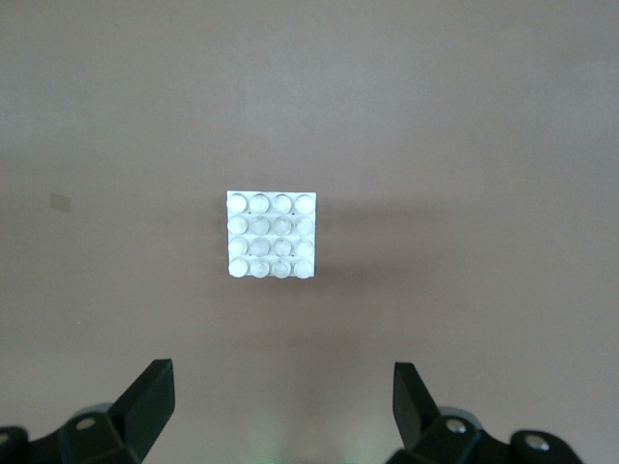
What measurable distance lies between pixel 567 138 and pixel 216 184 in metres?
0.501

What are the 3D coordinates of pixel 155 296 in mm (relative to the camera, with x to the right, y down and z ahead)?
(-244, 98, 582)

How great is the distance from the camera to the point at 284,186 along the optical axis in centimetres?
54.2

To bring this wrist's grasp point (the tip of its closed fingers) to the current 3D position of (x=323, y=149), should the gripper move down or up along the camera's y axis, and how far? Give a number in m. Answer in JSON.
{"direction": "up", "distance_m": 0.179}

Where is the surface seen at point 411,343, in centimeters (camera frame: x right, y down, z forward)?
(15.9, 17.6, 59.5)

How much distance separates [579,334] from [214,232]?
594 millimetres

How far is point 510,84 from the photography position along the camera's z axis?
50.5 cm

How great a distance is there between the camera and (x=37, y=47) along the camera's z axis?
0.500 metres

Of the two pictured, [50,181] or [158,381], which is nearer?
[158,381]

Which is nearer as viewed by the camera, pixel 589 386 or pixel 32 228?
pixel 32 228

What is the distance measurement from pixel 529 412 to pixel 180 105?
0.733m

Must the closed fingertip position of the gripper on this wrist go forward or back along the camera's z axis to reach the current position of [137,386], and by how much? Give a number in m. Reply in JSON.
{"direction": "back", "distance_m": 0.029}

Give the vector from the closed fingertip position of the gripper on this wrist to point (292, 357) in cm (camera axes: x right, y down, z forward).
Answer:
(-2.0, 14.0, 44.0)

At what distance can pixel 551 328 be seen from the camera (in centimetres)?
58.6

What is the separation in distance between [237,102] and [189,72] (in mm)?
76

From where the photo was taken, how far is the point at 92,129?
20.63 inches

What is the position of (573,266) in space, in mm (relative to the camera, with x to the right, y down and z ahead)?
(396, 50, 563)

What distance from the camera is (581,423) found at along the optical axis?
0.625m

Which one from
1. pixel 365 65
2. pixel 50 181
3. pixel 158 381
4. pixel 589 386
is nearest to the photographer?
pixel 158 381

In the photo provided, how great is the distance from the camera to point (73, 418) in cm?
15.8

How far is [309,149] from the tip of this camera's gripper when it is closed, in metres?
0.407

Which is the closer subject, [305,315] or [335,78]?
[335,78]

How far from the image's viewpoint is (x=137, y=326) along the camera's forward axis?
593 millimetres

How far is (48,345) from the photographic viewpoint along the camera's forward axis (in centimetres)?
60.1

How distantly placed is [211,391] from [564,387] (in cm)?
58.2

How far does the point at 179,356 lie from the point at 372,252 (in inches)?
13.89

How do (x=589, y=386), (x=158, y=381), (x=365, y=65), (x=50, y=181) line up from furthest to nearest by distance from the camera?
(x=589, y=386), (x=50, y=181), (x=365, y=65), (x=158, y=381)
